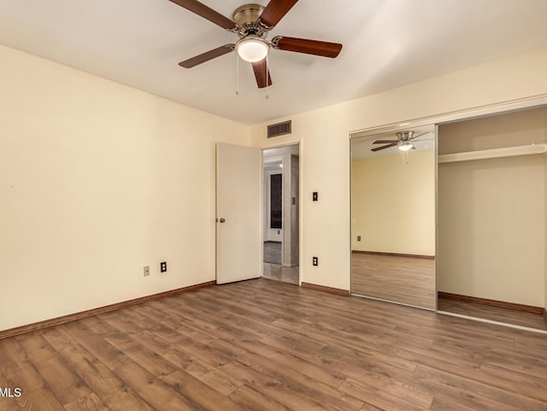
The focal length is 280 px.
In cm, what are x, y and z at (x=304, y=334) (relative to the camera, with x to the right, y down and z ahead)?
(27, 114, 248)

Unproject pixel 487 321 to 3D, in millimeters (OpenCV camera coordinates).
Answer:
(2089, 1138, 2843)

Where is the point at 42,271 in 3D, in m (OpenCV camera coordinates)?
(-2.17, 0.62, 2.52)

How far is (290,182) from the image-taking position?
5.49 metres

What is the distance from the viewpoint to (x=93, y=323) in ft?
8.60

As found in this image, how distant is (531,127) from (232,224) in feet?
12.2

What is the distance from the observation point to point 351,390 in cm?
173

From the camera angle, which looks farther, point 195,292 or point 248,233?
point 248,233

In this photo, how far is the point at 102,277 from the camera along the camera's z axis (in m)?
2.94

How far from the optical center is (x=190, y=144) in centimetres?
387

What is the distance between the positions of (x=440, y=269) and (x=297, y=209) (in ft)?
8.58

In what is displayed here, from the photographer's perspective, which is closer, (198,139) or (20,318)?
(20,318)

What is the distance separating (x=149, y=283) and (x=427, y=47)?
3791mm

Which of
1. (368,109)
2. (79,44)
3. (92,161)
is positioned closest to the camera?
(79,44)

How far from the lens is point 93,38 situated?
2.28 metres

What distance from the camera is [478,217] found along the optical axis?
3.38m

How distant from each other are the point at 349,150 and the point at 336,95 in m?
0.70

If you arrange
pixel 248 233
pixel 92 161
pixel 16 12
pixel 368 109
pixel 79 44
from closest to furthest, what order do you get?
pixel 16 12, pixel 79 44, pixel 92 161, pixel 368 109, pixel 248 233

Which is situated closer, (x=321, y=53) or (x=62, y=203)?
(x=321, y=53)

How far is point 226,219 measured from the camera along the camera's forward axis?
13.7 ft

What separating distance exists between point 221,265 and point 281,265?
1757mm

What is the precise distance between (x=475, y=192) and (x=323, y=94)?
2130 millimetres

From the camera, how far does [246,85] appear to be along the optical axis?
125 inches
